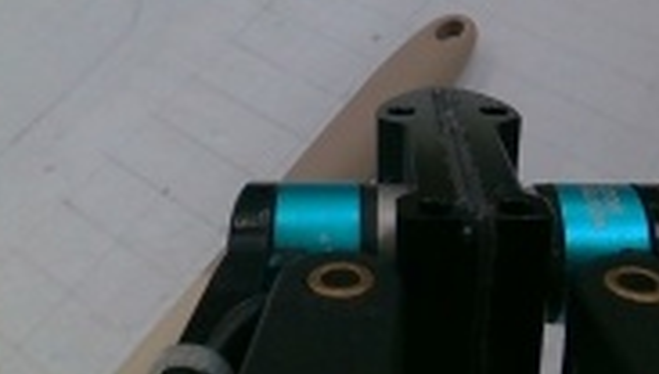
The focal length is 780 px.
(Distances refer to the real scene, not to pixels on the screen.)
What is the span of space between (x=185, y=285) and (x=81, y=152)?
0.062 meters

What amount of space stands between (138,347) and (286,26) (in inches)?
4.77

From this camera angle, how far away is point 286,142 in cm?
24.8

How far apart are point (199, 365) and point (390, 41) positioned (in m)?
0.215

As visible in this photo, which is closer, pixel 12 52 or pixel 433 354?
pixel 433 354

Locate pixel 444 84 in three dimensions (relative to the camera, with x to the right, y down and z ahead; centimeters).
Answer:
(3.7, -3.3, 24.5)

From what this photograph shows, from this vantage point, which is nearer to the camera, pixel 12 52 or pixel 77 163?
pixel 77 163

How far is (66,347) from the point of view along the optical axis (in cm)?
21.7

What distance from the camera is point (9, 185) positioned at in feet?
0.815

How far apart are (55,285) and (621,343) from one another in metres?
0.196

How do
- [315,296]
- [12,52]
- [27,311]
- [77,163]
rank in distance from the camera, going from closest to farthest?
[315,296]
[27,311]
[77,163]
[12,52]

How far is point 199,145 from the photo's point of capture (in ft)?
0.819

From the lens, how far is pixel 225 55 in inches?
10.61

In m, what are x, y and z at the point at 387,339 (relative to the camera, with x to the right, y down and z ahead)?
(0.004, 0.011, 0.059)

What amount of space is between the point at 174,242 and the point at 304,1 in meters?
0.103

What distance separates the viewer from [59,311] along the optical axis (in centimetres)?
22.4

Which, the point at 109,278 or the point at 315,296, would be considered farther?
the point at 109,278

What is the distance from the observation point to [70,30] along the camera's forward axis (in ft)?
0.927

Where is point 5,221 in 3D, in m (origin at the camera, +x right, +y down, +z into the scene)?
(-0.097, 0.010, 0.241)

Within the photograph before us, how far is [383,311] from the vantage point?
0.062m

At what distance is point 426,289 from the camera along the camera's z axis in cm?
7.2

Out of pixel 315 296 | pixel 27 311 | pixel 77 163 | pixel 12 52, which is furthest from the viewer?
pixel 12 52
